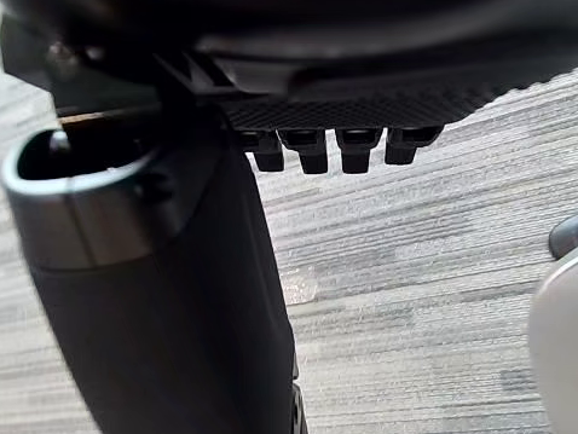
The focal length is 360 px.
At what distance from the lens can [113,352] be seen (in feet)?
0.181

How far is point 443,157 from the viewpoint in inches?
21.10

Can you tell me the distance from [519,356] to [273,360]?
1.807ft

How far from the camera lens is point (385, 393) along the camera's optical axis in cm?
53.7

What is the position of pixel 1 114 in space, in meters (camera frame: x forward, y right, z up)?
(0.861, -0.642, 0.231)

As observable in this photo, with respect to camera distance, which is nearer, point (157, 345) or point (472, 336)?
point (157, 345)

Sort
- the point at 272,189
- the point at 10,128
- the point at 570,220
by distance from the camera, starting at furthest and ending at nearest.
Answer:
1. the point at 10,128
2. the point at 272,189
3. the point at 570,220

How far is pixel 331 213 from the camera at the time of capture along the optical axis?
0.584 m

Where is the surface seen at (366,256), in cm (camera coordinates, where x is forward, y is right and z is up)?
(56.0, 12.4, -6.3)

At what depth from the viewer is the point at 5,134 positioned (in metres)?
0.851

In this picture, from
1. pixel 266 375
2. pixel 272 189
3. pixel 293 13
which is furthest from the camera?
pixel 272 189

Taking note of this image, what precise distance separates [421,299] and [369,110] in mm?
519

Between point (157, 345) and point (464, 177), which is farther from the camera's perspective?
point (464, 177)

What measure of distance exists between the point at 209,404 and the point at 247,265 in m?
0.024

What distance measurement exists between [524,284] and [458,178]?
6.92 inches

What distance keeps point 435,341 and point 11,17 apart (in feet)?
1.884

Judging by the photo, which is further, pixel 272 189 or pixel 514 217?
pixel 272 189

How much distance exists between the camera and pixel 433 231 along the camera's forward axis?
531mm

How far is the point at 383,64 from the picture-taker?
0.049 m

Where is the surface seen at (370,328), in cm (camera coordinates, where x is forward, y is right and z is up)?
(55.0, 12.7, -17.2)

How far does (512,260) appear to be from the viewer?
49.3cm

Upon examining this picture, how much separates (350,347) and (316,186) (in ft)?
0.859

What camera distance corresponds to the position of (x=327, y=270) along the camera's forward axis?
0.579 m
